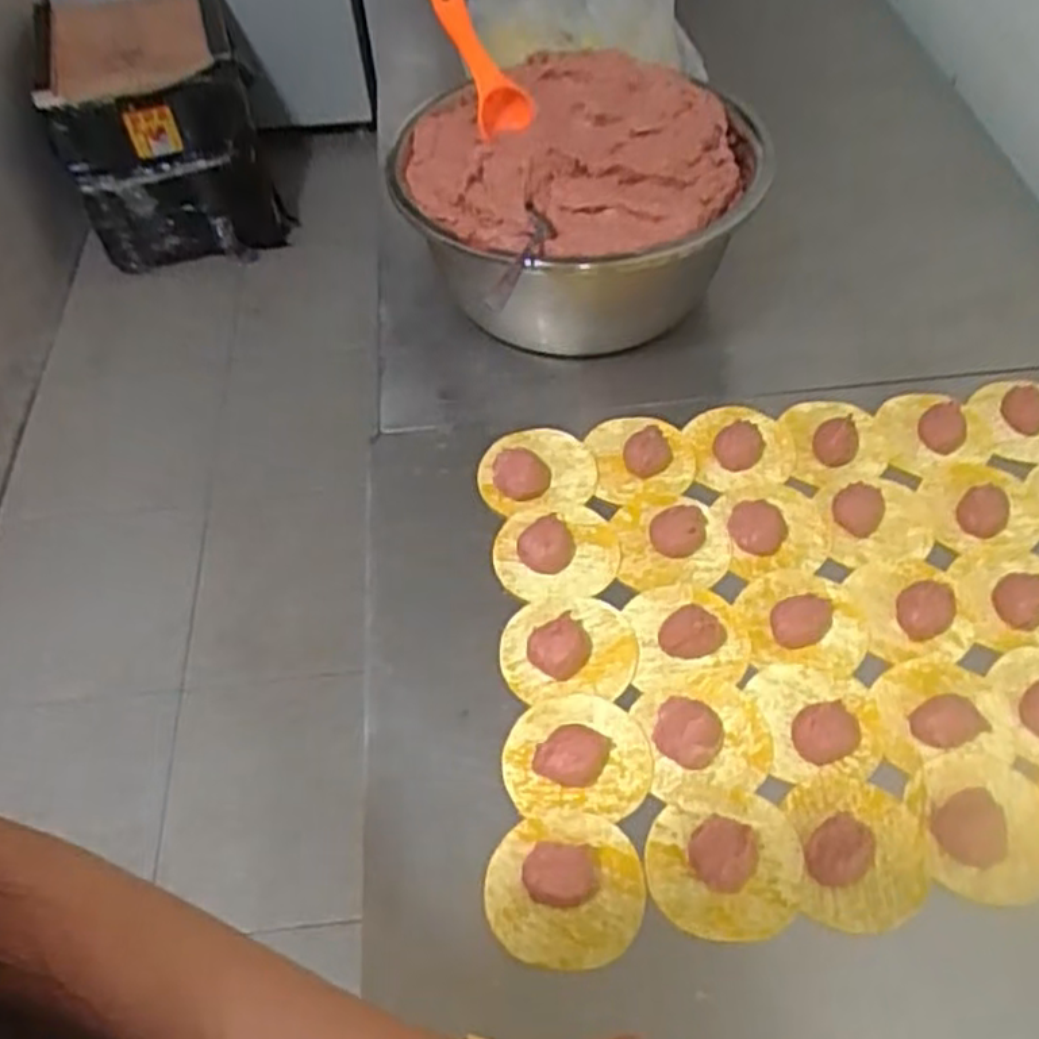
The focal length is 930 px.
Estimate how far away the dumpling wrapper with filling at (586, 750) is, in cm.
53.5
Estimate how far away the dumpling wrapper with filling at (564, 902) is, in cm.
49.1
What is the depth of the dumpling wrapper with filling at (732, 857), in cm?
49.5
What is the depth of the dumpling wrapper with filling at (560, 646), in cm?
57.5
